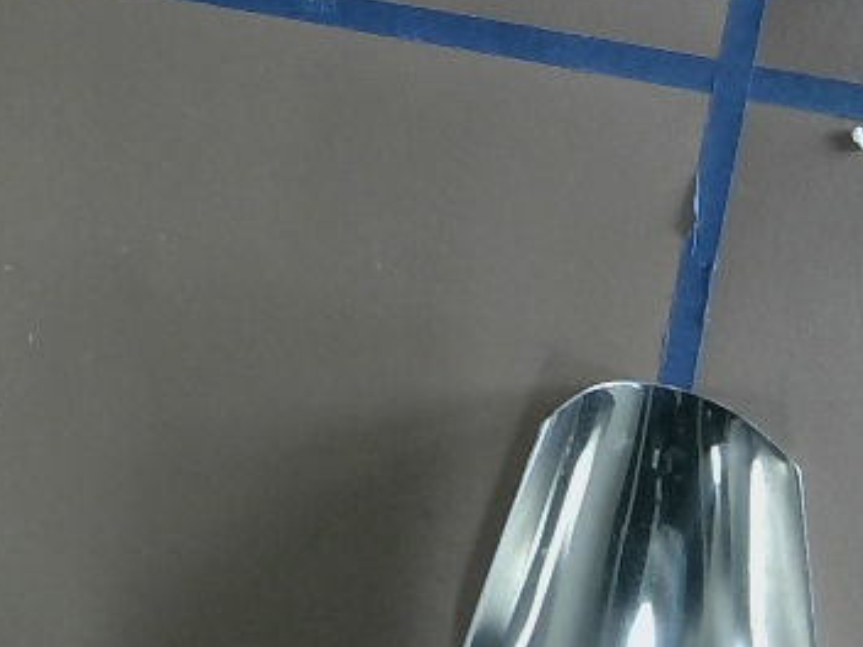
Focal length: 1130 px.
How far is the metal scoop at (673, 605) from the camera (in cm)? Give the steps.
Physical size ≈ 8.9 cm
Opposite edges: (479, 605), (810, 605)
Size in pixels = 810 - 479 = 331 px
Depth = focal length * physical size / size in pixels = 1130 * 8.9 / 331 = 30.4 cm
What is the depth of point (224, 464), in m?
0.327
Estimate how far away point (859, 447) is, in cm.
31.8
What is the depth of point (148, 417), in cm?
32.9
